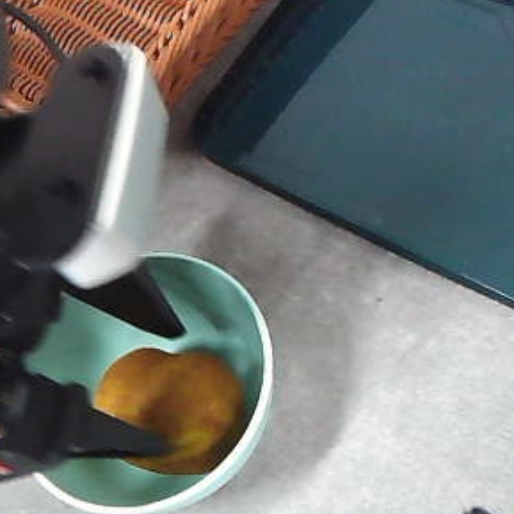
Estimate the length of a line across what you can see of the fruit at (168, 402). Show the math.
Real size ≈ 5.3 cm
Edges: (168, 353), (168, 473)
Size in pixels = 473 − 353 = 120 px
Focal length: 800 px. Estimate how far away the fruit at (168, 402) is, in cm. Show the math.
Distance = focal length × real size / size in pixels = 800 × 5.3 / 120 = 35.3 cm
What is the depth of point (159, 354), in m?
0.36
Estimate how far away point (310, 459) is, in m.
0.37
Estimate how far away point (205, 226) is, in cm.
43.1
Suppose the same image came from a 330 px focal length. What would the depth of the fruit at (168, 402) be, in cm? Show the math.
Distance = focal length × real size / size in pixels = 330 × 5.3 / 120 = 14.6 cm
